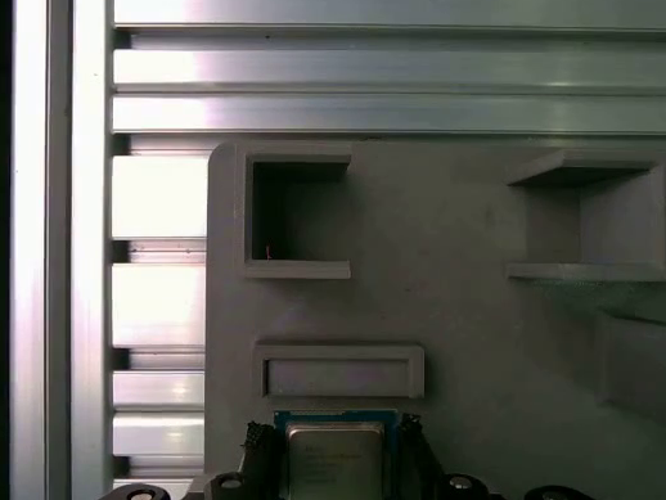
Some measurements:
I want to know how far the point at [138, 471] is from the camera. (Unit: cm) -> 18.7 cm.
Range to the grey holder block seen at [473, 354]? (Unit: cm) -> 18.7 cm.
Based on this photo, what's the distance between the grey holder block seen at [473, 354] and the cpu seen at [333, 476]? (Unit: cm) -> 6.9 cm.
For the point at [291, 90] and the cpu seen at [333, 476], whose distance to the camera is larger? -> The point at [291, 90].
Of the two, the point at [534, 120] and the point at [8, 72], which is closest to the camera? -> The point at [534, 120].
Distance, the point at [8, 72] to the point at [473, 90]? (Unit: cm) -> 113.9 cm.
